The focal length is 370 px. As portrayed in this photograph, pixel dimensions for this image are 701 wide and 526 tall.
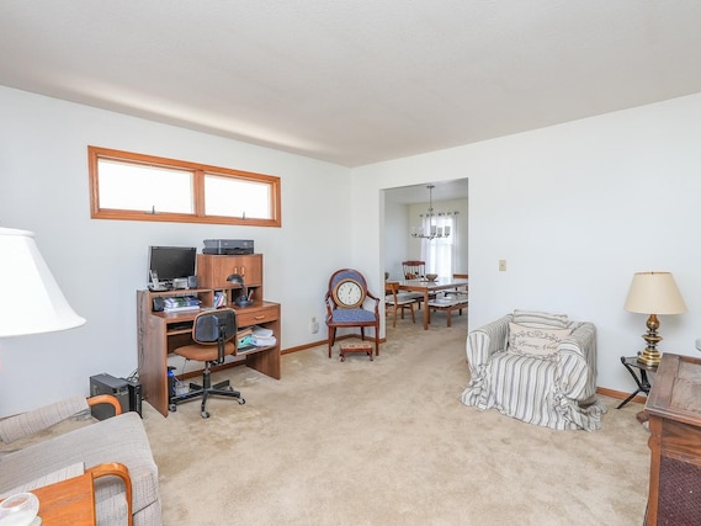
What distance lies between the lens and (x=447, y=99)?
2919 millimetres

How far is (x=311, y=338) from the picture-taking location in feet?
16.4

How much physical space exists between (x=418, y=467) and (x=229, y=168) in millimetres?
3399

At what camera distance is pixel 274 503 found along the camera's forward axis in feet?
6.36

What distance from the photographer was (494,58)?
7.55 ft

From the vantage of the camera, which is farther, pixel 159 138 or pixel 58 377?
pixel 159 138

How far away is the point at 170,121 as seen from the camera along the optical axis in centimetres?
345

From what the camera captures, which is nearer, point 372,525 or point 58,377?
point 372,525

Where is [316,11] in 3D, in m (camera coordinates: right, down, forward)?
(-0.17, -1.25, 1.83)

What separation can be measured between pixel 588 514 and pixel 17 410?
12.6 feet

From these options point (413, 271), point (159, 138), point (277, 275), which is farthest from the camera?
point (413, 271)

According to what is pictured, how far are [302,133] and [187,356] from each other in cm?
240

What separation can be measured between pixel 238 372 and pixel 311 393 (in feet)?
3.31

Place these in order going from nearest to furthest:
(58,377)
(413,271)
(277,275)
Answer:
(58,377), (277,275), (413,271)

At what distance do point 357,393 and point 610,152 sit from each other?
3121 millimetres

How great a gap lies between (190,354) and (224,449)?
90cm

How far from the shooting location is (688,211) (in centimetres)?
293

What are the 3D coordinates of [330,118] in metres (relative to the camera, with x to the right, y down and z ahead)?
(-0.18, -1.31, 3.35)

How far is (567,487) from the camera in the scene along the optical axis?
6.77 ft

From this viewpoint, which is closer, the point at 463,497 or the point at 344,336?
the point at 463,497

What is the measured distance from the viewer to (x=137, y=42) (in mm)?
2091

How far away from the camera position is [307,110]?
10.3ft

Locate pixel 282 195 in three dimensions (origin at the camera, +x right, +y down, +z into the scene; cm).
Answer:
(-85, -85, 458)
